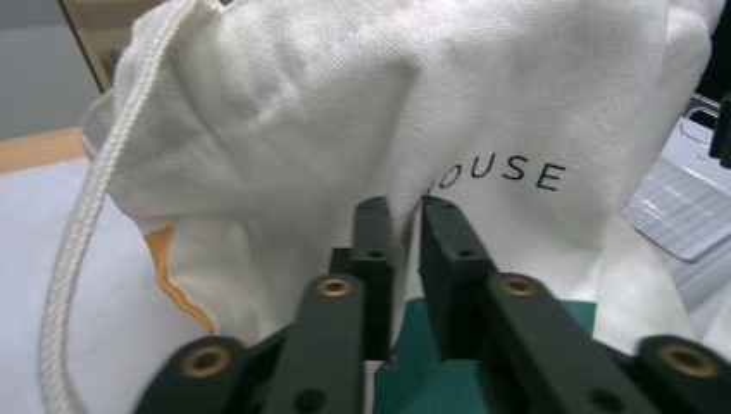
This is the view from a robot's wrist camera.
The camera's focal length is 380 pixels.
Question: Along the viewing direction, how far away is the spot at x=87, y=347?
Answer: about 236 mm

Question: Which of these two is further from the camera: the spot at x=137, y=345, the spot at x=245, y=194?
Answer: the spot at x=137, y=345

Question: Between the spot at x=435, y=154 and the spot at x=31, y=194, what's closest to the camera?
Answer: the spot at x=435, y=154

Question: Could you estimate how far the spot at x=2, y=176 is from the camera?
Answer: about 339 mm

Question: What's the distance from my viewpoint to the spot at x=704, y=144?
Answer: about 471 mm

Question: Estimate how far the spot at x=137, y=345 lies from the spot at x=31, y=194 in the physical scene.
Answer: about 198 mm

